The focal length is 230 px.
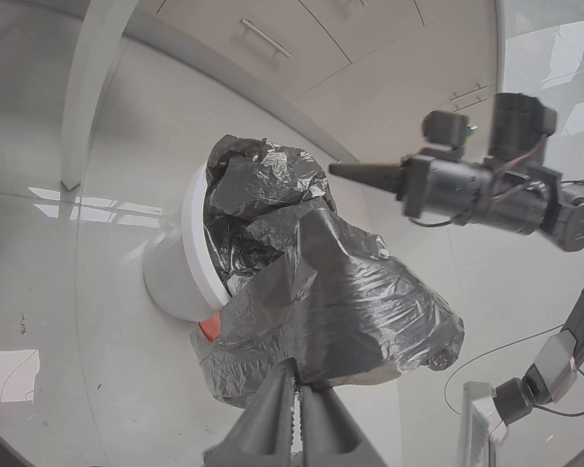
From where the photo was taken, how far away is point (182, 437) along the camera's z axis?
0.917ft

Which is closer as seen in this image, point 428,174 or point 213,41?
point 428,174

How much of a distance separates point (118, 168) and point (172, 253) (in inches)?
9.96

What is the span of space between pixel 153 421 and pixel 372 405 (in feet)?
2.759

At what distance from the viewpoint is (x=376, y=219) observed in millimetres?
1258

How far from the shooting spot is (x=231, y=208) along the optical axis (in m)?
0.190

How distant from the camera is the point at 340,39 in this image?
1.556 ft

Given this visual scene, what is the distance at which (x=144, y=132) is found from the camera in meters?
0.401

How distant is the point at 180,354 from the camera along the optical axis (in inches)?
13.34

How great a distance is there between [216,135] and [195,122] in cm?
6.5

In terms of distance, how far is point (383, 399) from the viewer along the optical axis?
0.834 m

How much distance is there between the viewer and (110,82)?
0.354 metres

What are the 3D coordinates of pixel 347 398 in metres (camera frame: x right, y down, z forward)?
(0.195, 0.570, 0.677)

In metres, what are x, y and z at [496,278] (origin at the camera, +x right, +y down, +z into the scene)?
(0.924, 0.190, 0.816)

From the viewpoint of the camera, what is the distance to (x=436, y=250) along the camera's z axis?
1022 mm

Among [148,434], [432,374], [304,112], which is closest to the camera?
[148,434]

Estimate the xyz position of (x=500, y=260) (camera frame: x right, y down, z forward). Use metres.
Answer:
(0.942, 0.111, 0.816)

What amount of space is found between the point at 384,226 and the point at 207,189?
3.872 ft

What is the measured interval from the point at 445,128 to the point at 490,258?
41.18 inches

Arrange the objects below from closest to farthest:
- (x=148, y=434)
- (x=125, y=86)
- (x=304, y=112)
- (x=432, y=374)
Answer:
1. (x=148, y=434)
2. (x=125, y=86)
3. (x=304, y=112)
4. (x=432, y=374)

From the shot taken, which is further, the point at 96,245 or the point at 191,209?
the point at 96,245

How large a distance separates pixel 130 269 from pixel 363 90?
77.5 centimetres

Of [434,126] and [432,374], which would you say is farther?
[432,374]
